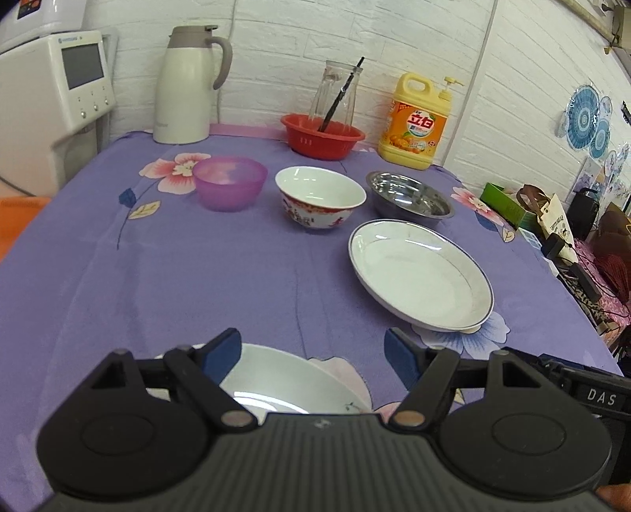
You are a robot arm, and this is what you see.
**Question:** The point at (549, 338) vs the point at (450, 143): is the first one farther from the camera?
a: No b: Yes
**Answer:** a

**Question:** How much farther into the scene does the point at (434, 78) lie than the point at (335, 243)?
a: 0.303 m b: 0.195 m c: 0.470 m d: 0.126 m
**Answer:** a

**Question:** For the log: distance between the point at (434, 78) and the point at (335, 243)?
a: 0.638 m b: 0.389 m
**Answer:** a

